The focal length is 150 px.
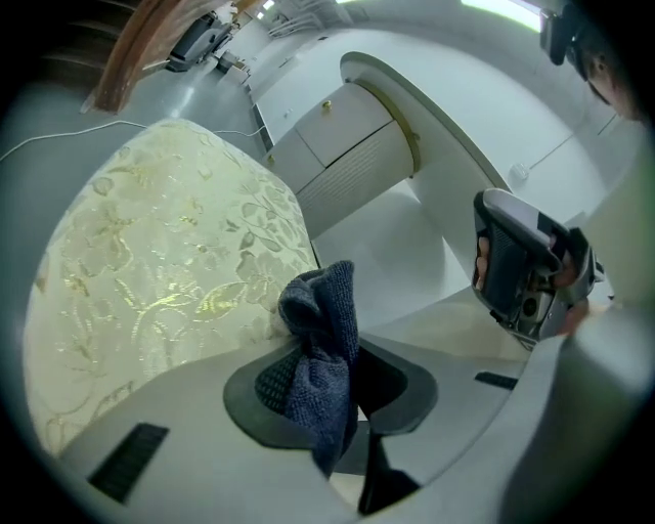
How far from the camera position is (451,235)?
1.714 ft

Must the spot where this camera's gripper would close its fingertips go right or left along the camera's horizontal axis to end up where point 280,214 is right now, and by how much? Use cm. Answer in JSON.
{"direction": "left", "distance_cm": 6.6}

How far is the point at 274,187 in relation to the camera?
0.673 feet

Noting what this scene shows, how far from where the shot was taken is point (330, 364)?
7.7 centimetres

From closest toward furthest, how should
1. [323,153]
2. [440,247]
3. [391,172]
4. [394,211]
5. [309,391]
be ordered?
1. [309,391]
2. [323,153]
3. [391,172]
4. [440,247]
5. [394,211]

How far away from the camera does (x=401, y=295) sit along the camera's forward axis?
0.703 m

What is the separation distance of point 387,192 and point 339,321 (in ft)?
2.773

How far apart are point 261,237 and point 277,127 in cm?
184.4

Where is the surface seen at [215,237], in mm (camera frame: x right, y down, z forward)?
(-86, -17, 102)

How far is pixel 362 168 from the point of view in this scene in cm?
38.2

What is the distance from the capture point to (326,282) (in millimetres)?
84

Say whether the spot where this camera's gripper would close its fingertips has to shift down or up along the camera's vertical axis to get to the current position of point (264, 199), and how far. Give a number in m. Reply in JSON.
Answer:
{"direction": "up", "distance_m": 0.127}

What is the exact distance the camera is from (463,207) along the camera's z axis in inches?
12.86

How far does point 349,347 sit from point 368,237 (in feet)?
2.517

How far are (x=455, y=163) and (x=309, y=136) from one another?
36.6 centimetres

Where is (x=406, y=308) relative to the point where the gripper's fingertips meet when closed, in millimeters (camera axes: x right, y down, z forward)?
(381, 186, 579)

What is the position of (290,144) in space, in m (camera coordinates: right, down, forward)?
(-0.109, -0.336, 0.382)

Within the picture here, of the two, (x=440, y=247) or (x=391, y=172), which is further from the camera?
(x=440, y=247)

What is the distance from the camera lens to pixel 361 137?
325mm

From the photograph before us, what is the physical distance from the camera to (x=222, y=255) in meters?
0.102

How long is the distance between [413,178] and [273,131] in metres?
1.570

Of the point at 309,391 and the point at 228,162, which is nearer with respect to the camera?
the point at 309,391

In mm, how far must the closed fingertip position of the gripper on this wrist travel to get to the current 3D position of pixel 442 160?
429

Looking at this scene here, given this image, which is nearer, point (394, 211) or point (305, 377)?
point (305, 377)

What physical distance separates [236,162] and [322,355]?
221 mm

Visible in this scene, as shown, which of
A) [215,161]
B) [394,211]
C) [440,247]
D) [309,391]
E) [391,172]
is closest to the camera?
[309,391]

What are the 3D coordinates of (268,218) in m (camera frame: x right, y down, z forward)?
(-0.065, -0.046, 0.161)
